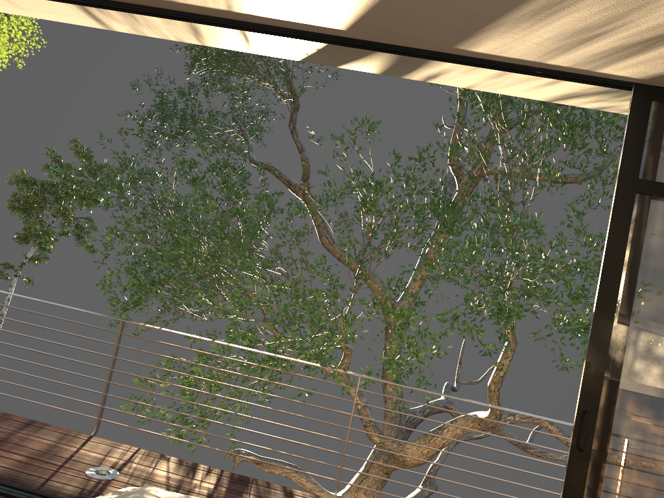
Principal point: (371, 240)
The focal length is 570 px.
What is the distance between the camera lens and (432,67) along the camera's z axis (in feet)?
10.1

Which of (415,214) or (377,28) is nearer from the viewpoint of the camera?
(377,28)

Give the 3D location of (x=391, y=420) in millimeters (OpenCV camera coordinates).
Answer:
(390, 3565, 11345)

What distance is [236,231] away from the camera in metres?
7.74

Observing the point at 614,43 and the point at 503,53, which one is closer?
the point at 614,43

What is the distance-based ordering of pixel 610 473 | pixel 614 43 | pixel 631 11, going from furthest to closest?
pixel 610 473 → pixel 614 43 → pixel 631 11

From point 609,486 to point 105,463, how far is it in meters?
2.72

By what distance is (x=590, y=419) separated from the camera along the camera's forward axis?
8.10 feet

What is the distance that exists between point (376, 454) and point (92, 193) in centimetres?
1500

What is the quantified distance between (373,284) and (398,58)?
8.86 m

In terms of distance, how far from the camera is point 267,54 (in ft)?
11.9

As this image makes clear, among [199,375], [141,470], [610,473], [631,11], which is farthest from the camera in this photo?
[199,375]

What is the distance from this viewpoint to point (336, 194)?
21.8ft

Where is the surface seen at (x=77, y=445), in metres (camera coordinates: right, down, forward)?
(-1.82, 1.26, 3.53)

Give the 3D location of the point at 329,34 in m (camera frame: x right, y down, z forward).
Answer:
(-0.21, -1.00, 2.78)

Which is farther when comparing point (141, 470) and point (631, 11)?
point (141, 470)

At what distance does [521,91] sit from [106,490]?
312cm

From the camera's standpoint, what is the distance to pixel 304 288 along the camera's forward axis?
6.41 m

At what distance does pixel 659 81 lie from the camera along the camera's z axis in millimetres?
2509

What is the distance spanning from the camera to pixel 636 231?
2536 mm

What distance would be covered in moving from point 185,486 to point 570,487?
82.5 inches

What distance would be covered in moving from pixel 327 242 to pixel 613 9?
9.80 m

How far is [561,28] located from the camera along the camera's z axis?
2.10 m
